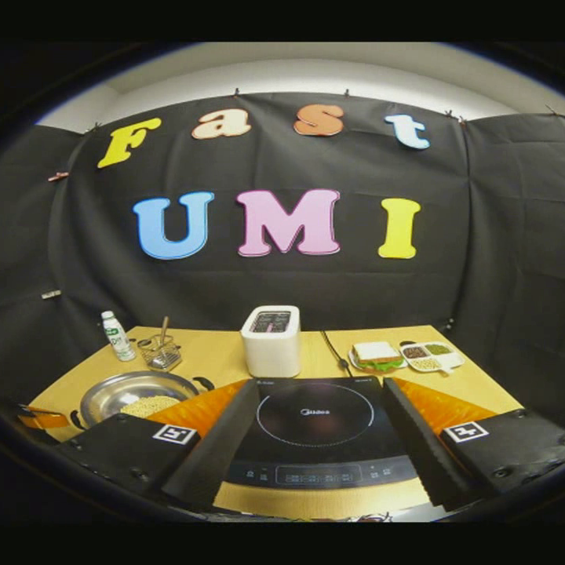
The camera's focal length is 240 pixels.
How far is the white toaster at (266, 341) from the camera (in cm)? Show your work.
Actual span ≈ 12.2 cm
Edge pixels: (243, 341), (300, 341)
Span in pixels = 300 - 243 = 57 px
Depth = focal length * actual span / span in pixels = 240 * 12.2 / 57 = 51.4 cm
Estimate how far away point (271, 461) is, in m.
0.243
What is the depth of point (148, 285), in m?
0.768
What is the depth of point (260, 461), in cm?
23.9
